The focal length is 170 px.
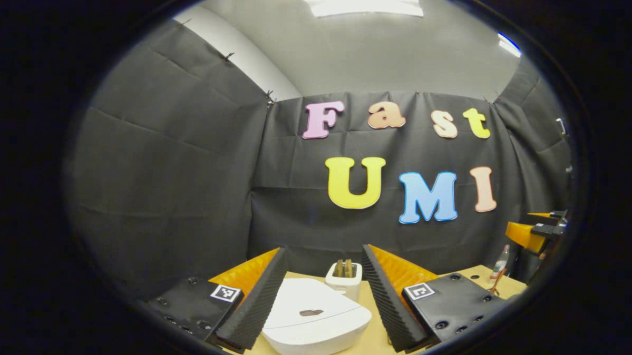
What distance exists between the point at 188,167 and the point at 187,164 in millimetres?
17

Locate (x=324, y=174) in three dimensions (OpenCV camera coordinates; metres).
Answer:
(0.044, -0.017, 0.886)

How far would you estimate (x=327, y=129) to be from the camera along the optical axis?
958 mm

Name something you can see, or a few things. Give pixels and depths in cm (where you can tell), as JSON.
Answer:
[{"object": "chopstick holder", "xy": [344, 279], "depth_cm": 47.3}, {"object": "rice cooker", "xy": [313, 317]}]

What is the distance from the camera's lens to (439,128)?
0.759 metres

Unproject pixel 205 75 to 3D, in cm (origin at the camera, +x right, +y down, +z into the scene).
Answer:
(-64.5, -66.5, 63.7)

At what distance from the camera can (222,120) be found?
828mm

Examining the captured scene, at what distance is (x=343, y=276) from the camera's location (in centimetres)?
56.9

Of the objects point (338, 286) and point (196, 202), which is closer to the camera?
point (338, 286)

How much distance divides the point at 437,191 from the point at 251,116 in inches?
50.86

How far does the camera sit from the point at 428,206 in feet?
2.265

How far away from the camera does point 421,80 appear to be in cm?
185.8

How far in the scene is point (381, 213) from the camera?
2.507 ft

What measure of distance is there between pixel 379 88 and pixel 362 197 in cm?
265.5

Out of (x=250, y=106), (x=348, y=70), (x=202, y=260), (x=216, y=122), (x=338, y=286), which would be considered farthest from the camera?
(x=348, y=70)

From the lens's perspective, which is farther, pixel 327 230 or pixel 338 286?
pixel 327 230

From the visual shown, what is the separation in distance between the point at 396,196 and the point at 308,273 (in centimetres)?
65.5

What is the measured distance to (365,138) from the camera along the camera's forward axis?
34.77 inches
